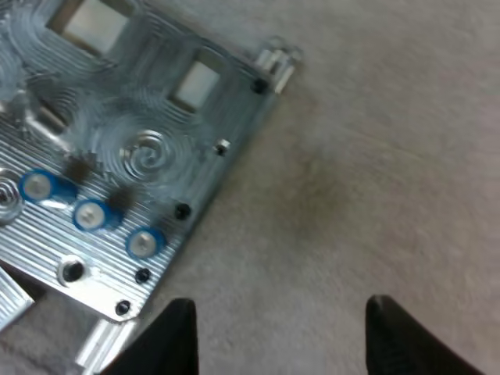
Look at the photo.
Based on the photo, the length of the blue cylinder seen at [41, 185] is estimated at 3.5 centimetres.
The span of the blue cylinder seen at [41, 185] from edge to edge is 1.5 centimetres.
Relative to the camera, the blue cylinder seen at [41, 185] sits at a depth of 26.1 centimetres.
